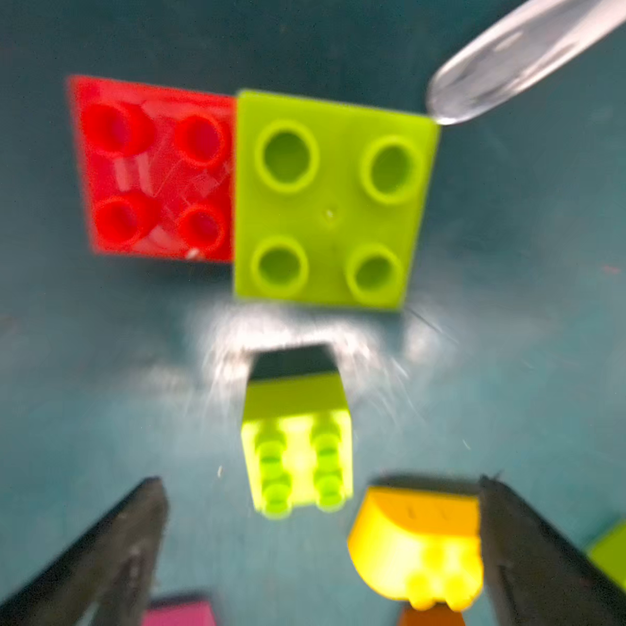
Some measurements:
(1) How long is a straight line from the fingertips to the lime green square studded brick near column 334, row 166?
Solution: 81 millimetres
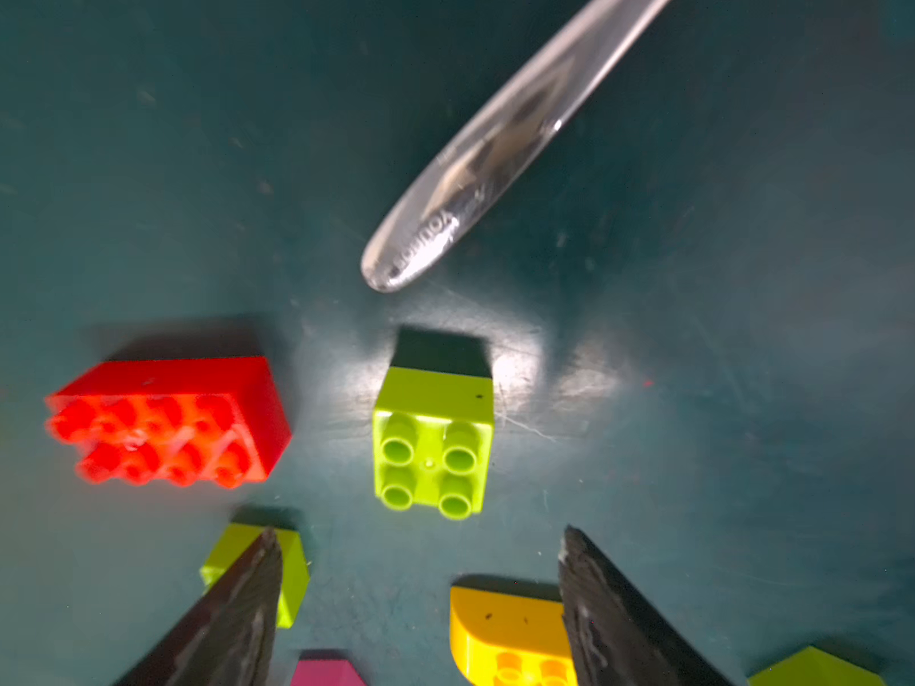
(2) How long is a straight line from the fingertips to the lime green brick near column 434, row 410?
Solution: 34 millimetres
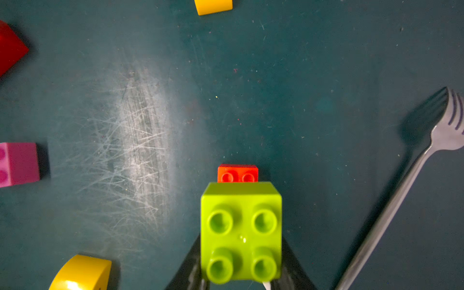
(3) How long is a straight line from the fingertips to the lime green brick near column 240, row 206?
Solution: 39 millimetres
